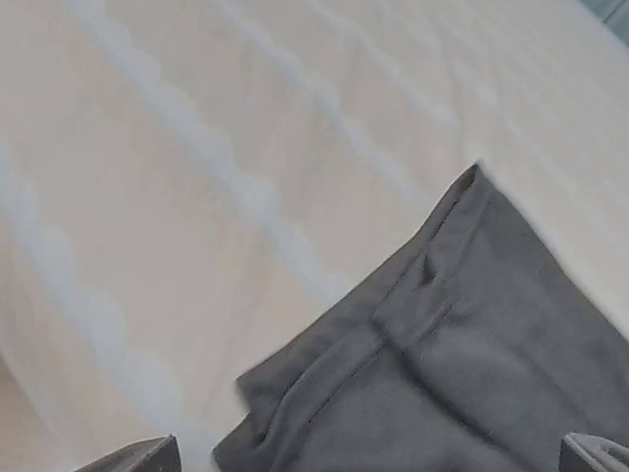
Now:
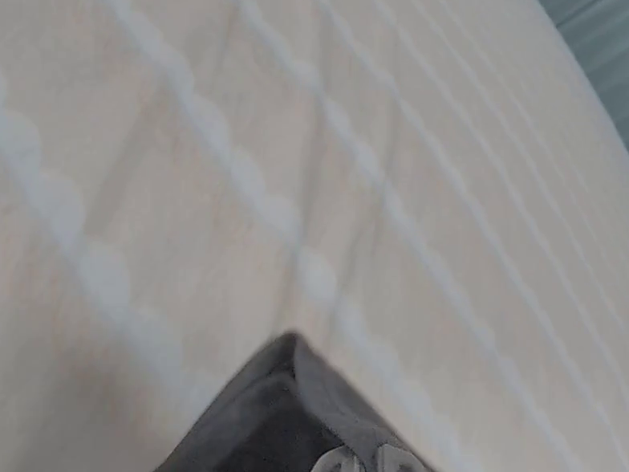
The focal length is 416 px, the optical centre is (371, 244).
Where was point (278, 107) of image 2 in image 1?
[426, 64]
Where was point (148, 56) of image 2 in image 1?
[342, 32]
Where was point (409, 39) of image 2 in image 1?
[491, 30]
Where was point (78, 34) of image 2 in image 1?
[298, 18]
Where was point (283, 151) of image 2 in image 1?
[437, 87]
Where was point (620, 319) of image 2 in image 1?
out of view
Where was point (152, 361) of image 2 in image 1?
[396, 183]
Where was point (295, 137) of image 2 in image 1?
[441, 81]
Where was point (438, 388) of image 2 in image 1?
[575, 242]
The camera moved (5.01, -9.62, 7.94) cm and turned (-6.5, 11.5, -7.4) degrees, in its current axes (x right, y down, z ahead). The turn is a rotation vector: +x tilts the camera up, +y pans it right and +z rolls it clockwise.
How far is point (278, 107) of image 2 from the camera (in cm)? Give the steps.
In image 1: (426, 64)
Lens distortion: too large to triangulate
Estimated depth ≈ 20.8 cm
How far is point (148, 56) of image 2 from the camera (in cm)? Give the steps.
In image 1: (342, 32)
Lens distortion: too large to triangulate
Estimated depth ≈ 16.5 cm
